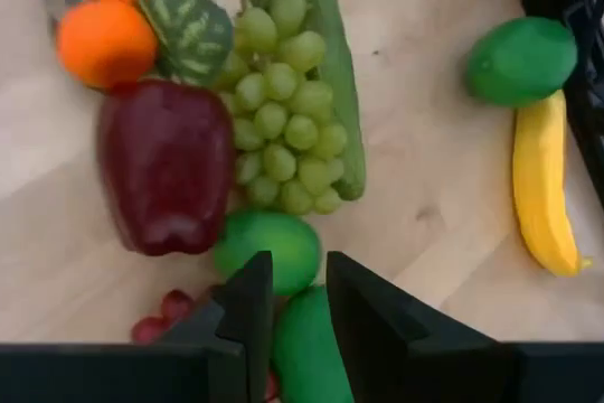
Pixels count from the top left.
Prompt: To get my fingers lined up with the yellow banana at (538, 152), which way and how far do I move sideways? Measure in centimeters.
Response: Right: 22.5 centimeters

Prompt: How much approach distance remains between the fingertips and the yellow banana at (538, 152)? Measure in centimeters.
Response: 21.0 centimeters

